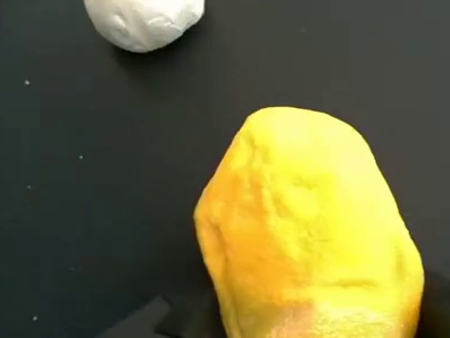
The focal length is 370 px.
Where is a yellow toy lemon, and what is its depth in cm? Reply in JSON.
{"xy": [311, 255], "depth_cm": 7.9}
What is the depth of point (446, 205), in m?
0.117
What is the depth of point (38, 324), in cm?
11.2
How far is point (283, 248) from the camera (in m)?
0.080
